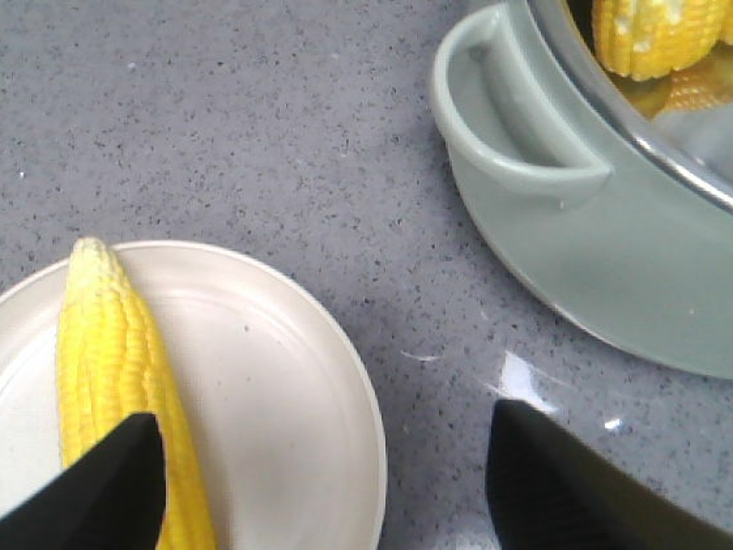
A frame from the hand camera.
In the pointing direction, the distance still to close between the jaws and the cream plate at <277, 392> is 14.7 centimetres.
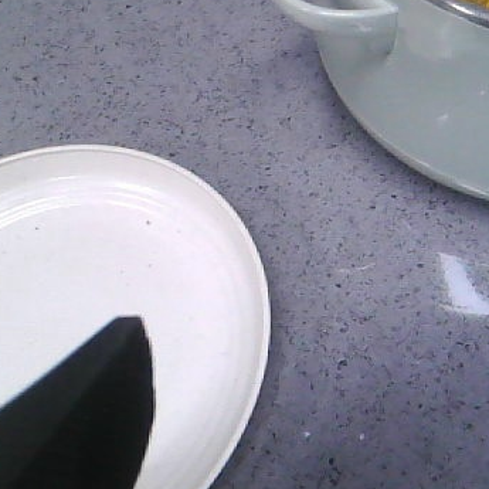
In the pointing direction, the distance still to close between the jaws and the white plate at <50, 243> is 20.6 centimetres.
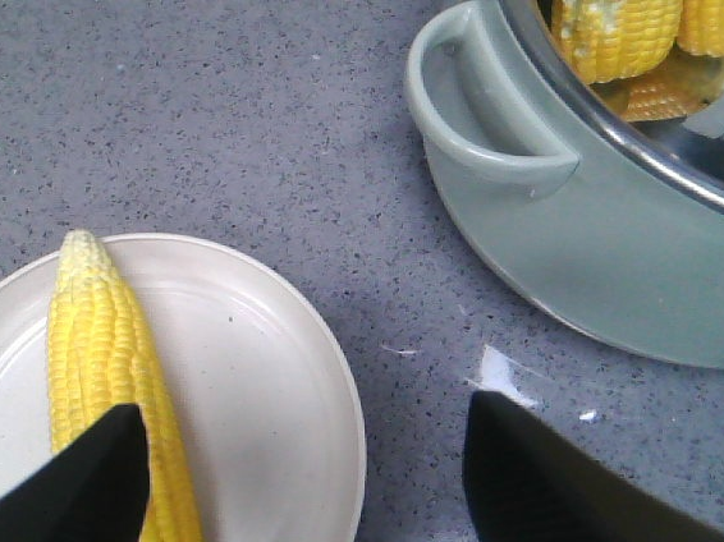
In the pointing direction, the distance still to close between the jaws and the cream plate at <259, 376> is 15.2 centimetres.
